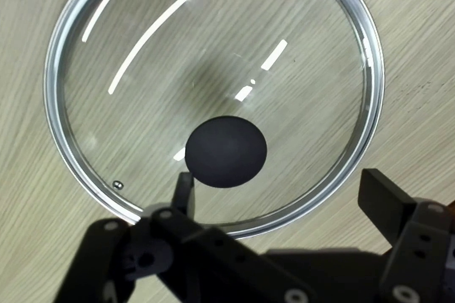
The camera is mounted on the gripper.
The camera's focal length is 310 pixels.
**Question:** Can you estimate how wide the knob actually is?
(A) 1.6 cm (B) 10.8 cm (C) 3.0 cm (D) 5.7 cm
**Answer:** (D)

